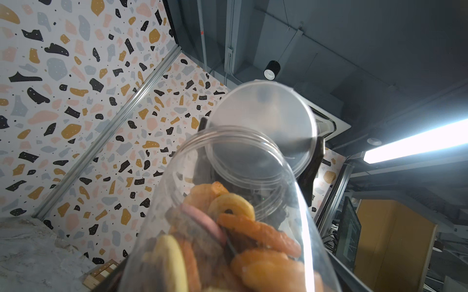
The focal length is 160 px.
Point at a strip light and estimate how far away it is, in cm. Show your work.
Position in the image: (415, 143)
Edges: (414, 135), (420, 153)
Apparent size = √((420 − 414)² + (153 − 135)²) = 19 px
Physical size ≈ 5.2 cm
Distance from the camera = focal length × physical size / apparent size = 160 × 5.2 / 19 = 43.8 cm
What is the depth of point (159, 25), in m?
0.719
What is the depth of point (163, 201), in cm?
7.1
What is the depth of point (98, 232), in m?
0.669
